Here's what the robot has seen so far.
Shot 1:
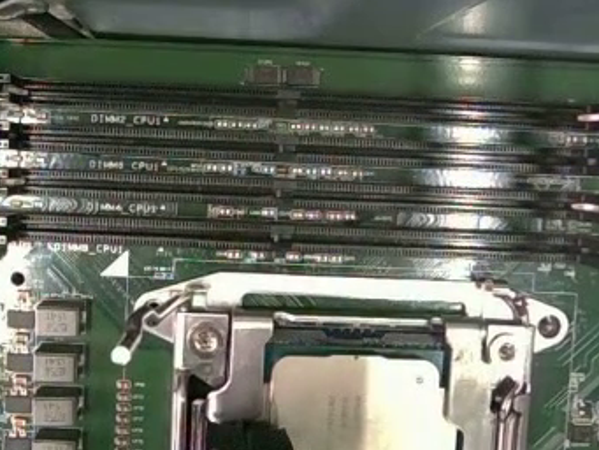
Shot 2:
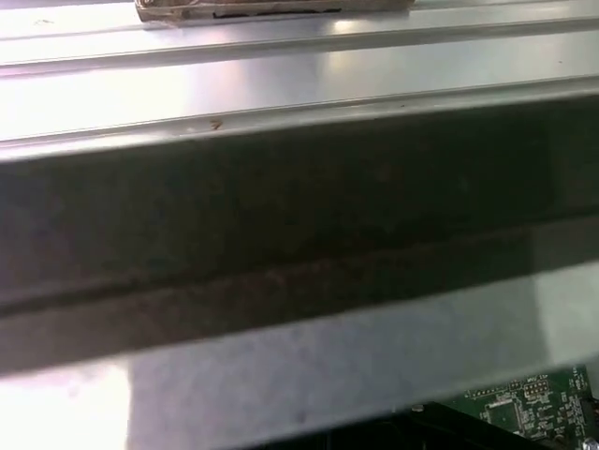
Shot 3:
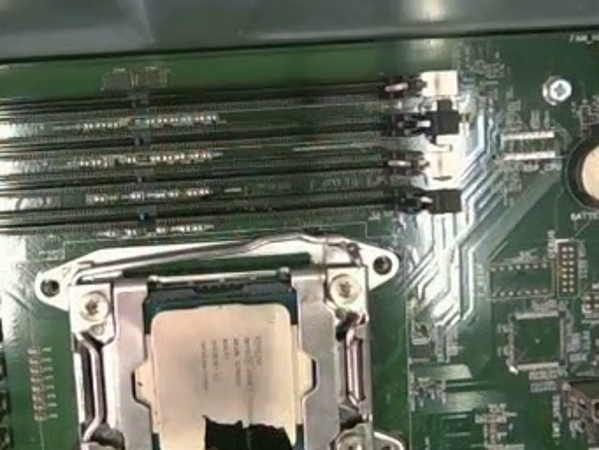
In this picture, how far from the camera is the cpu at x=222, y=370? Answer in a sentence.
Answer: From the look of it, the cpu at x=222, y=370 is 19.5 centimetres from the camera.
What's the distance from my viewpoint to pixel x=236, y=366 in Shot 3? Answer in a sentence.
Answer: Looking through the camera, pixel x=236, y=366 in Shot 3 is about 19.6 centimetres away.
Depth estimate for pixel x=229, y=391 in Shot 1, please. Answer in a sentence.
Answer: Relative to the camera, pixel x=229, y=391 in Shot 1 sits at a depth of 16.2 centimetres.
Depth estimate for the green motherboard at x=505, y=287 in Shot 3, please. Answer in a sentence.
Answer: The green motherboard at x=505, y=287 in Shot 3 lies at roughly 21.5 centimetres from the camera.
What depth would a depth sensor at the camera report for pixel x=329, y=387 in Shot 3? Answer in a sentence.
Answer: Pixel x=329, y=387 in Shot 3 lies at roughly 20.2 centimetres from the camera.
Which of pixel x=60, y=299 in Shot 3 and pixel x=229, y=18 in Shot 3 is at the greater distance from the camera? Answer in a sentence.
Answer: When pixel x=60, y=299 in Shot 3 and pixel x=229, y=18 in Shot 3 are compared by camera distance, the farther is pixel x=60, y=299 in Shot 3.
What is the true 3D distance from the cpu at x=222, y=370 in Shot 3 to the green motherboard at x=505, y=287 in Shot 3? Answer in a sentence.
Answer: Taking depth into account, the cpu at x=222, y=370 in Shot 3 and the green motherboard at x=505, y=287 in Shot 3 are 8.7 centimetres apart.
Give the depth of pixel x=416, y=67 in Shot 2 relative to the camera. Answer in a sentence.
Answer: The estimated depth of pixel x=416, y=67 in Shot 2 from the camera is 22.5 centimetres.
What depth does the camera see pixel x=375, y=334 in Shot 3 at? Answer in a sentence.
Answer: Pixel x=375, y=334 in Shot 3 appears at a camera distance of 21.0 centimetres.
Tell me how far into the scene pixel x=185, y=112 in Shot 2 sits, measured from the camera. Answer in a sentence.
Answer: Relative to the camera, pixel x=185, y=112 in Shot 2 sits at a depth of 20.4 centimetres.
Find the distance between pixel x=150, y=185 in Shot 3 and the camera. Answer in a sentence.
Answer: The range from the camera to pixel x=150, y=185 in Shot 3 is 19.2 centimetres.
